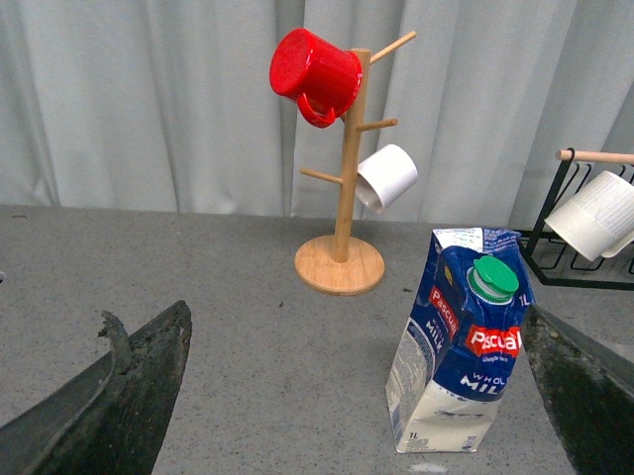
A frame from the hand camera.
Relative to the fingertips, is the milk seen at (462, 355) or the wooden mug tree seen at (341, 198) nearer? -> the milk
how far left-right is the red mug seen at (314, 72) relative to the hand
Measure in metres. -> left by 0.010 m
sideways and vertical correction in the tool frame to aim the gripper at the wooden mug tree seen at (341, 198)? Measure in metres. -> right by 0.024 m and down by 0.137 m
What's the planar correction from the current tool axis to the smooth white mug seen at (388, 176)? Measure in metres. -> right by 0.083 m and down by 0.106 m
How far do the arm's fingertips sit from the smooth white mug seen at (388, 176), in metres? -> 0.416 m
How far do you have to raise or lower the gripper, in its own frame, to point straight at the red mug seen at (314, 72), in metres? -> up by 0.023 m
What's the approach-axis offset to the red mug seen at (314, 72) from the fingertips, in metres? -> 0.325 m
